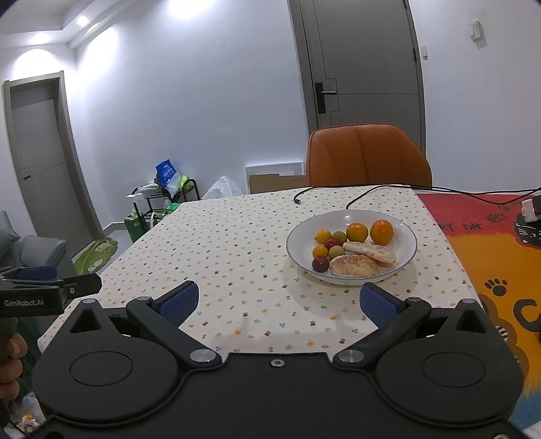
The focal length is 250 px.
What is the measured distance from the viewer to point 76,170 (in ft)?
6.631

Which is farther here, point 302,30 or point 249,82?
point 249,82

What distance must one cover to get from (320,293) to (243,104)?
173.2 centimetres

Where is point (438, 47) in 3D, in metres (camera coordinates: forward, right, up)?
(0.982, 0.941, 1.034)

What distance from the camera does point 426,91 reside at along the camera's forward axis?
4.449 ft

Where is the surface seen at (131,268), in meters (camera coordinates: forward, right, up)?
(0.457, -0.304, -0.094)

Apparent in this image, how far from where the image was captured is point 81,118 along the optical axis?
198.2cm

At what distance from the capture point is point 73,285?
0.154 meters

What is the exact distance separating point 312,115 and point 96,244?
2.542 meters

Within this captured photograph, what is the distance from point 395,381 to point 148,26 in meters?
2.575

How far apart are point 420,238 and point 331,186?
34.5 centimetres

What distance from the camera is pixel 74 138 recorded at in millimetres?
1946

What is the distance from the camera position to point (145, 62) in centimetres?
166.1

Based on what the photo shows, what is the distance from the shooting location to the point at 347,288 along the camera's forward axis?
337 millimetres

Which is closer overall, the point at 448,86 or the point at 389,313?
the point at 389,313

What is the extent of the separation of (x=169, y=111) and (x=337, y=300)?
2100 millimetres

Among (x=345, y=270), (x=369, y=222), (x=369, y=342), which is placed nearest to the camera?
(x=369, y=342)

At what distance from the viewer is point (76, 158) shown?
2001 millimetres

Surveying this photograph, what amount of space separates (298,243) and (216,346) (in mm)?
212

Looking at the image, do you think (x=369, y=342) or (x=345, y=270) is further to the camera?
(x=345, y=270)

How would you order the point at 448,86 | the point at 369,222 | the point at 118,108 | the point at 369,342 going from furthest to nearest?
the point at 118,108, the point at 448,86, the point at 369,222, the point at 369,342

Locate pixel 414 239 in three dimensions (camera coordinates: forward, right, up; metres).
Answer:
(0.350, 0.210, -0.025)

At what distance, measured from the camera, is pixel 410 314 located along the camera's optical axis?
0.075 meters
